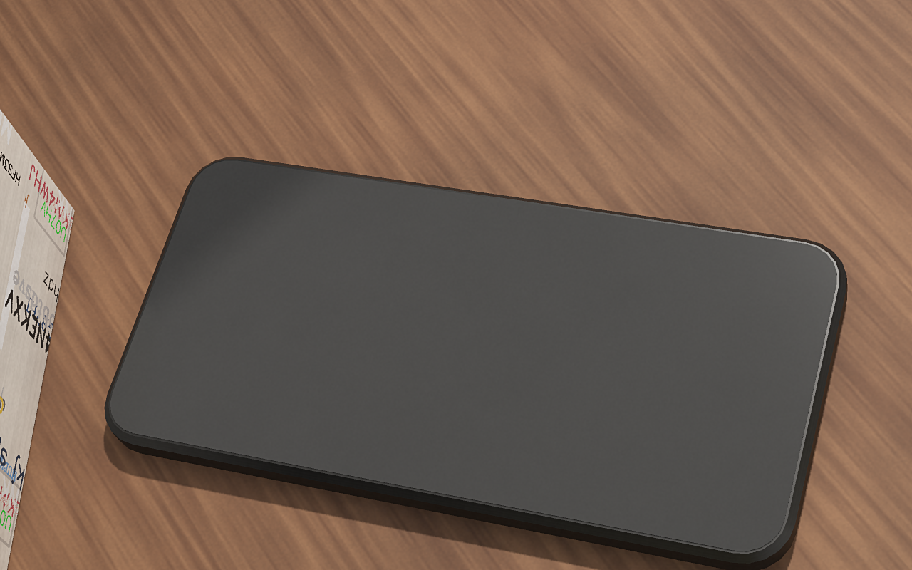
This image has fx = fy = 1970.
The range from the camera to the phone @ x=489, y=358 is 426 mm.
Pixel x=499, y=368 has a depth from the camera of 424 mm.
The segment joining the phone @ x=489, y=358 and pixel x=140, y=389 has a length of 79 mm.
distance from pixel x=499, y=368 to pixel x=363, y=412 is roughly 31 mm
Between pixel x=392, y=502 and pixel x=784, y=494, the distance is 83 mm.
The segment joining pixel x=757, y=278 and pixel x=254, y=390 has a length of 112 mm.
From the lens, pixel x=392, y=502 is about 421 mm away.
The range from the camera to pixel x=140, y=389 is 440 mm.
